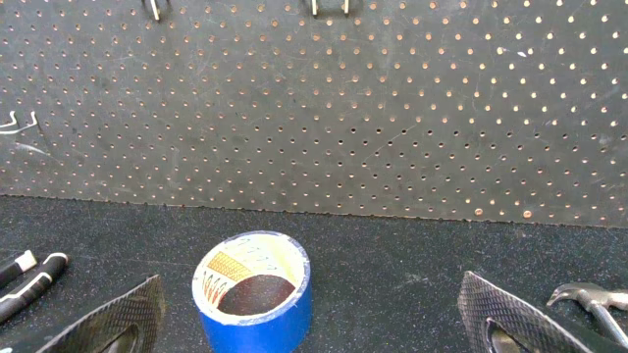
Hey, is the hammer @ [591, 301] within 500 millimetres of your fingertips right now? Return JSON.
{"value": true}
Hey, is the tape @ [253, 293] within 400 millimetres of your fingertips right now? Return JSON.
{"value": true}
